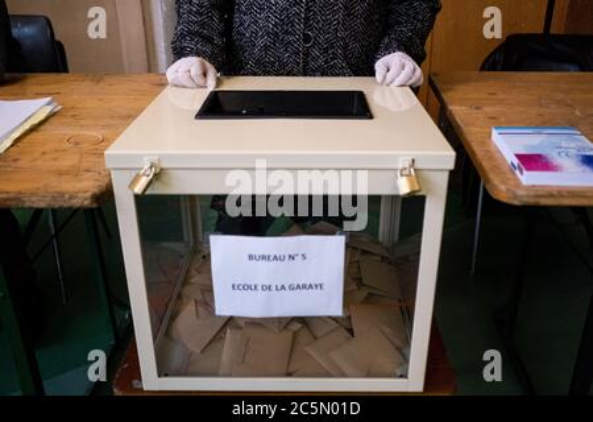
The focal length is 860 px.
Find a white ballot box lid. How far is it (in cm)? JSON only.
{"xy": [285, 135], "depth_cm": 137.2}
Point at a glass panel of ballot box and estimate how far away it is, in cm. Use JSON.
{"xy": [280, 338], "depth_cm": 151.8}
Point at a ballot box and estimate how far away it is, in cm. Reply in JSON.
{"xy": [282, 235], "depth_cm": 141.1}
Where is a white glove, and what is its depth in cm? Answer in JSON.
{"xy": [193, 74], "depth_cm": 169.6}
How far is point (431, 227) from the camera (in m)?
1.34
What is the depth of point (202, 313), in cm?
153.7
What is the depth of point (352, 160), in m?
1.28
